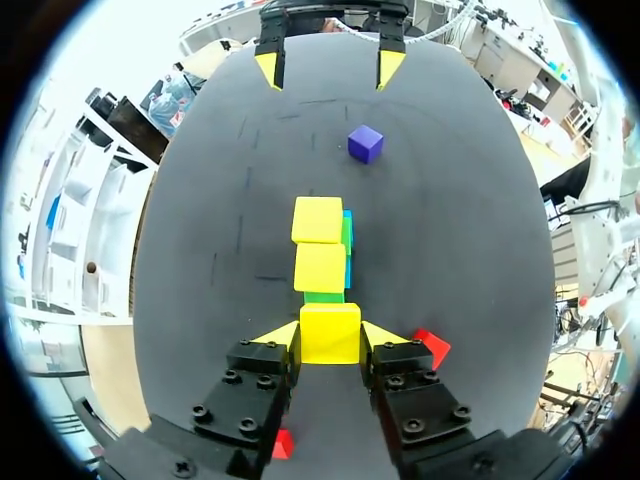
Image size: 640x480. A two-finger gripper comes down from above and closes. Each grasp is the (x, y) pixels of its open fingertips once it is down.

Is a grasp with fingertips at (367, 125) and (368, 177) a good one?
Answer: Yes

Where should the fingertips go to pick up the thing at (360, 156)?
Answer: [[344, 139], [383, 161]]

